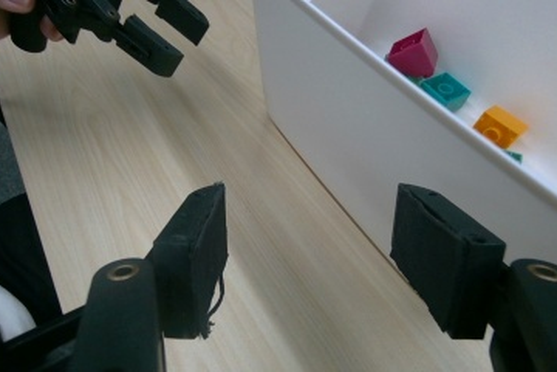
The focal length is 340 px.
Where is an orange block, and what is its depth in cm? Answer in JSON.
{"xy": [500, 126], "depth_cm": 26.0}
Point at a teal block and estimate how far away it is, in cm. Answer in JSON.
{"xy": [446, 89], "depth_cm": 30.3}
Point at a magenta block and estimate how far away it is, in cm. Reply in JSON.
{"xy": [413, 53], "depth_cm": 28.6}
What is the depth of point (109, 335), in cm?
5.1
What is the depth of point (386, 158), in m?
0.172
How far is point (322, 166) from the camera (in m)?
0.252
